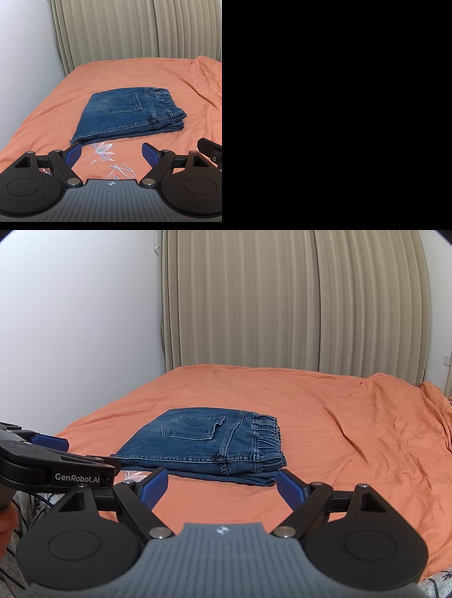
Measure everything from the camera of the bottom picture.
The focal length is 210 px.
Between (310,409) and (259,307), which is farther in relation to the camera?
(259,307)

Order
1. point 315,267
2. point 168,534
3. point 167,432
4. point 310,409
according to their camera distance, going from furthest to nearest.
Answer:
point 315,267 > point 310,409 > point 167,432 > point 168,534

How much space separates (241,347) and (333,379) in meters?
0.909

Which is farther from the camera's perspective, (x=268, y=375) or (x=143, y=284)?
(x=143, y=284)

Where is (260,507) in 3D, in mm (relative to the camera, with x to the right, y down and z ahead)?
(49, 123, 282)

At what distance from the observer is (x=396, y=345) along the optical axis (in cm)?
130.8

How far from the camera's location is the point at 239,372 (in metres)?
1.059

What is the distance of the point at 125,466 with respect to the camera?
35.6cm

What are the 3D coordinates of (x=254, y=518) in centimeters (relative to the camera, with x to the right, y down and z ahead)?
(3.9, 13.2, 26.6)

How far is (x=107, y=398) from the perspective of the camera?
3.946 feet

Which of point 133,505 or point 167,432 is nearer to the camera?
point 133,505

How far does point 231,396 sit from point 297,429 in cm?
29.8

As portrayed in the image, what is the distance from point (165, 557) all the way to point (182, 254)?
2080 mm

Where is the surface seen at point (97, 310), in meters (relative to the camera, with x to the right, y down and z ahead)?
(-0.795, -0.687, 0.980)

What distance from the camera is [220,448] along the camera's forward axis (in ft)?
1.197

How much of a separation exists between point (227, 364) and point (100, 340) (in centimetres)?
103.7

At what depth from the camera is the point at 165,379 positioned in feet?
3.141

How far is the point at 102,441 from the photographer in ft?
1.461

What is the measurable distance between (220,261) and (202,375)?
3.844ft

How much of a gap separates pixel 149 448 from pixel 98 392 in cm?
100.3

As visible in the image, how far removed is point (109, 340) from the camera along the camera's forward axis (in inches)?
44.83

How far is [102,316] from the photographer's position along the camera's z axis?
102.9cm

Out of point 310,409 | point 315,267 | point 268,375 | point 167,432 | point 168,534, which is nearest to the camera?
point 168,534
